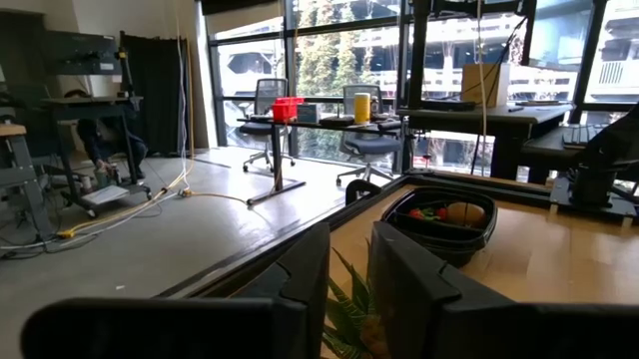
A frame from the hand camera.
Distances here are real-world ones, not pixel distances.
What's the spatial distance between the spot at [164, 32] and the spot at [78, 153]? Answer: The straight-line distance between the spot at [164, 32] and the spot at [78, 153] is 183.4 cm.
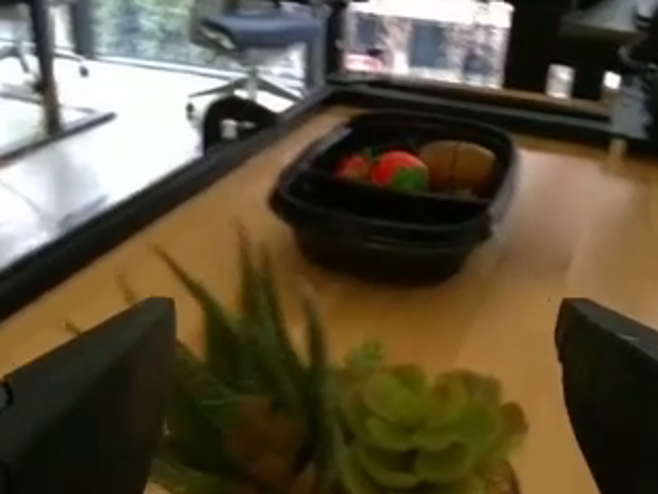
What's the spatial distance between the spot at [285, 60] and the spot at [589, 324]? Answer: The straight-line distance between the spot at [285, 60] and the spot at [589, 324] is 330.9 cm.
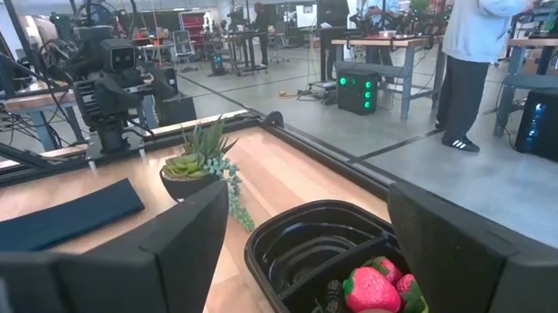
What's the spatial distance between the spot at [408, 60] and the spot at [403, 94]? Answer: The straight-line distance between the spot at [408, 60] and the spot at [403, 94] is 33.4 cm.
